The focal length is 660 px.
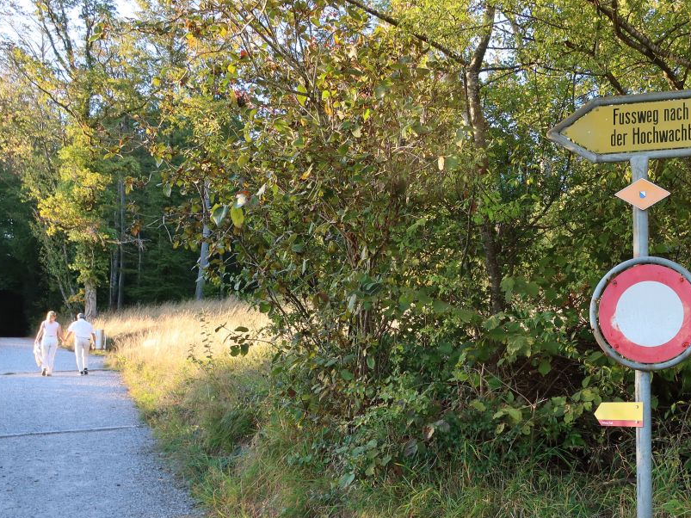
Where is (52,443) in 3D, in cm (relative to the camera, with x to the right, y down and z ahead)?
(-343, 216, 766)

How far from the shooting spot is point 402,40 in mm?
4418

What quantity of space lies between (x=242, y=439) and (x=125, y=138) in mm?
3193

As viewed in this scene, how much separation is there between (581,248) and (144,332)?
17.2 metres

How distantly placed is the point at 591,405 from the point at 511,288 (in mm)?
768

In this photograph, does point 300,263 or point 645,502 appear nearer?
point 645,502

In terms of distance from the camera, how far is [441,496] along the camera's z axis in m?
3.94

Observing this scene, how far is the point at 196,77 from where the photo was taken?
5.24m

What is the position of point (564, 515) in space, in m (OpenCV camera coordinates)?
(1.16, 1.36, 3.54)

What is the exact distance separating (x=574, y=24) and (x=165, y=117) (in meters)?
3.21

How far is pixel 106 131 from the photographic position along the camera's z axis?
17.7 ft

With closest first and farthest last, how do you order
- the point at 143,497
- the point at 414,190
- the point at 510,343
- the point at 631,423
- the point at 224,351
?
the point at 631,423 < the point at 510,343 < the point at 414,190 < the point at 143,497 < the point at 224,351

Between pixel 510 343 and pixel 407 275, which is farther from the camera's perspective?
pixel 407 275

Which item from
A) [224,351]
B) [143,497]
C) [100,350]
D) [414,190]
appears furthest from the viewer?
[100,350]

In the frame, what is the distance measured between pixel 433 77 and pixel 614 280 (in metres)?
2.11

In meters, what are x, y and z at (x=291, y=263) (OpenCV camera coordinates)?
(-0.39, 0.03, 4.69)

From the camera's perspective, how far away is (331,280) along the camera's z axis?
4.59 meters

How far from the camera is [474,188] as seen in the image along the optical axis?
171 inches

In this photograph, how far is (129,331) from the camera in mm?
21628

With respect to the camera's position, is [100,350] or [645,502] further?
[100,350]

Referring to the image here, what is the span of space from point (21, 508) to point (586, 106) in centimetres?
510

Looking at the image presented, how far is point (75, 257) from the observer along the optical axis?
30133mm

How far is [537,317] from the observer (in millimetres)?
3753
